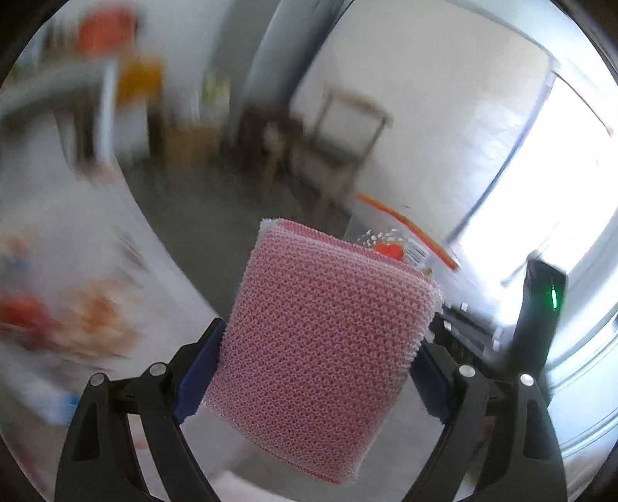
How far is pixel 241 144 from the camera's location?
1.485m

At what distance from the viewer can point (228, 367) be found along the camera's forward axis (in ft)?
0.294

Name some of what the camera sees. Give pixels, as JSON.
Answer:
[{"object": "pink mesh sponge", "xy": [328, 332]}, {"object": "wrapper", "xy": [402, 239]}]

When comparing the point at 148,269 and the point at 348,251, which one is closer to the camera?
the point at 348,251

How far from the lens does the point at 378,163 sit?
1302 mm

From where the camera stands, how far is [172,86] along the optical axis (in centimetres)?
130.3

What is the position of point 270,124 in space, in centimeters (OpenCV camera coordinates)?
(-21.8, -76.7, 117.6)

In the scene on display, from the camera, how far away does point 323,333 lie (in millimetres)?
83

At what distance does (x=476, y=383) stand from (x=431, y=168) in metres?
1.362

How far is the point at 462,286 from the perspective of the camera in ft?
5.085

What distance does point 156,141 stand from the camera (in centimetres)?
114.7

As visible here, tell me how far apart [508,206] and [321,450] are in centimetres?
245.6

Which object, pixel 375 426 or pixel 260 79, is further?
pixel 260 79

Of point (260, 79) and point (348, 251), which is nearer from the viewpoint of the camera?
point (348, 251)

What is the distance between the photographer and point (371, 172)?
1.348 m

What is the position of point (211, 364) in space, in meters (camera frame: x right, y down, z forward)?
(-0.041, 0.044, 0.087)

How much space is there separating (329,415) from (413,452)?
3.057 ft

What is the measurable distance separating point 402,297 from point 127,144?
1.663m
